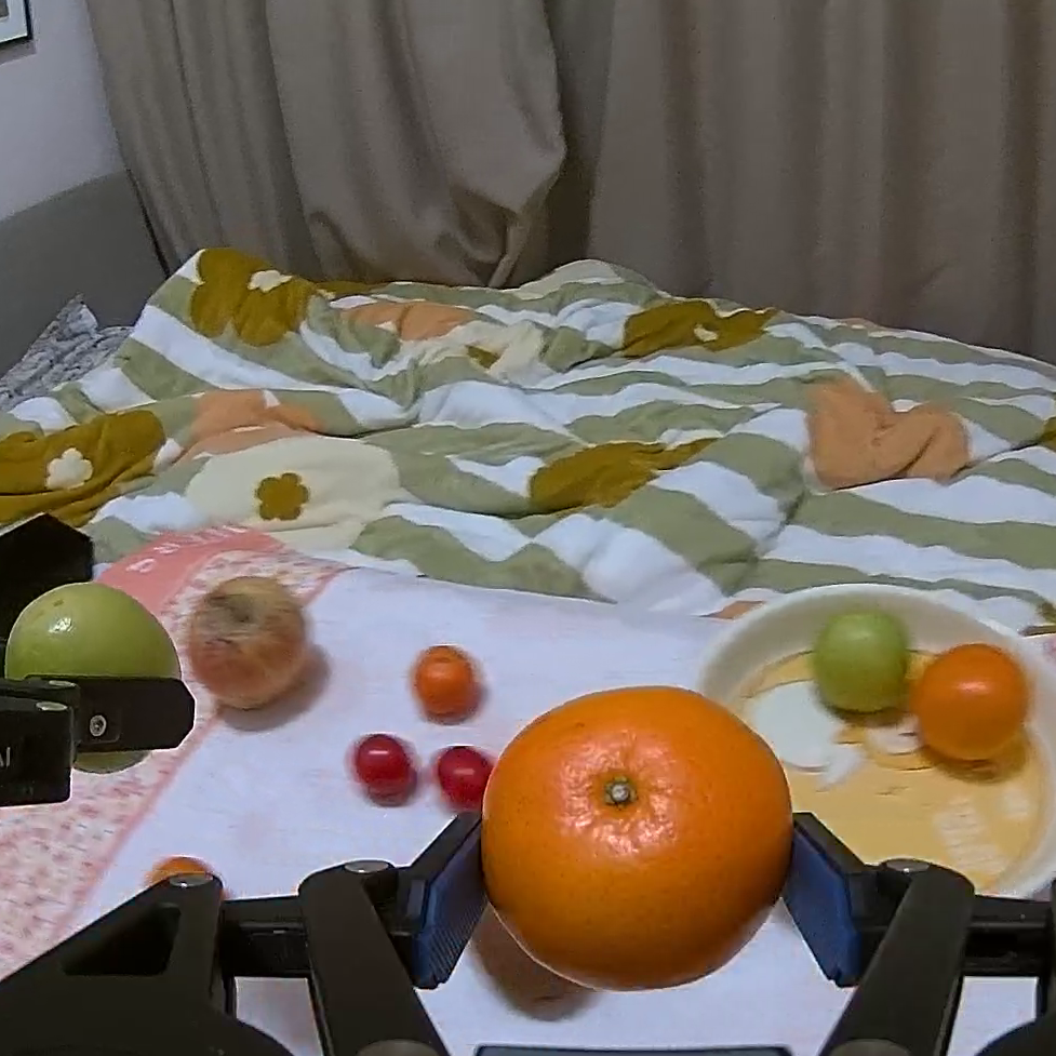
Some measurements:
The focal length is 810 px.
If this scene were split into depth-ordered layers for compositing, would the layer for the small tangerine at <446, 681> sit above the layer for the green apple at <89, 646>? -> No.
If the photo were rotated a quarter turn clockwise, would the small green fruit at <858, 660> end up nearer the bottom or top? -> Bottom.
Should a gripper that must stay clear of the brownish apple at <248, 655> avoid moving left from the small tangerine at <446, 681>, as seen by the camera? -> Yes.
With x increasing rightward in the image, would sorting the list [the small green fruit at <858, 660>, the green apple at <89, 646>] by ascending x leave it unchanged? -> No.
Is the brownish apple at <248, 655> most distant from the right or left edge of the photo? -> Right.
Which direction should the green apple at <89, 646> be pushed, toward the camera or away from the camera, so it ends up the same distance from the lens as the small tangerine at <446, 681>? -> Away from the camera.
